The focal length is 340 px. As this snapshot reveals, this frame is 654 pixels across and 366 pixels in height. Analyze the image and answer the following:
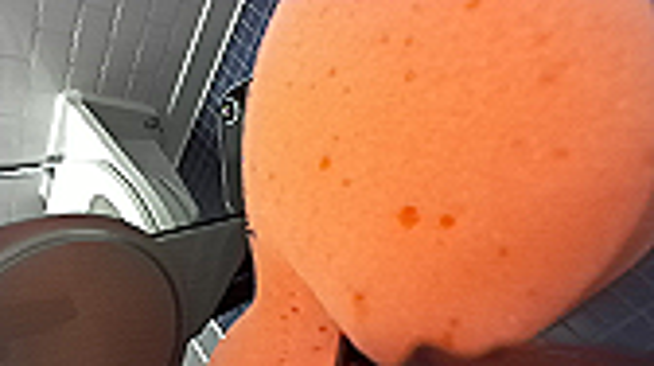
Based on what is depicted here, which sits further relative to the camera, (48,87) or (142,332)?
(48,87)

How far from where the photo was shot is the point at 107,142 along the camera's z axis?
33.15 inches

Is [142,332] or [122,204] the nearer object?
[142,332]

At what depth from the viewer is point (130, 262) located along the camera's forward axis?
0.189 meters

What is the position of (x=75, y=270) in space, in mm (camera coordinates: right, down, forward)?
(-119, 42, 167)

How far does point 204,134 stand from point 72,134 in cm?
40.6

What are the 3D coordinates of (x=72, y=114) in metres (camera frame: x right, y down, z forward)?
(-0.646, -0.187, 0.889)

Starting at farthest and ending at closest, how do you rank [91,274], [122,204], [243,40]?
[243,40] > [122,204] > [91,274]

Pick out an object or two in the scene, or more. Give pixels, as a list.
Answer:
- sponge (437, 169)

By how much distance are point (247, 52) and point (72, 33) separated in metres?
0.448

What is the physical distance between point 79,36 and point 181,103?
1.097 ft

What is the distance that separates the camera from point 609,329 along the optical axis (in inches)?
24.24

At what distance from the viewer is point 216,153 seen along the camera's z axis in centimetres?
118.6

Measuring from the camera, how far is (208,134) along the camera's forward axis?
1206 millimetres

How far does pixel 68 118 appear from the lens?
0.902 meters

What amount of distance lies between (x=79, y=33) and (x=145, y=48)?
0.157 meters

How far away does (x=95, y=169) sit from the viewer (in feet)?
2.669

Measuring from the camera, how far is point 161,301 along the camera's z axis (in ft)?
0.670
